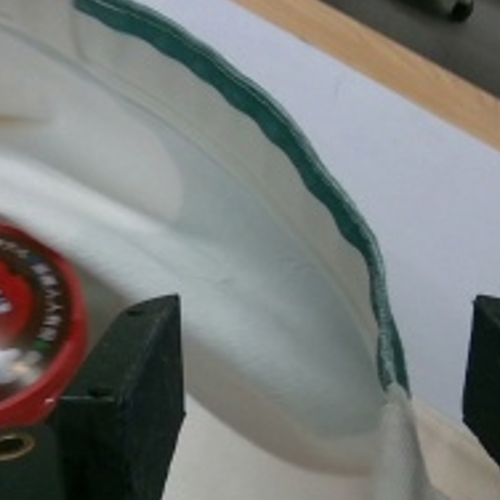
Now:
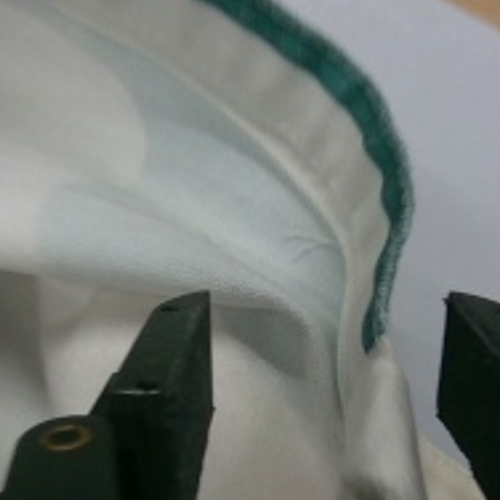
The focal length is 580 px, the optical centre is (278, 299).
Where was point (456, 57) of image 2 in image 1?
[454, 164]
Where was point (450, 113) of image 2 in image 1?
[449, 205]
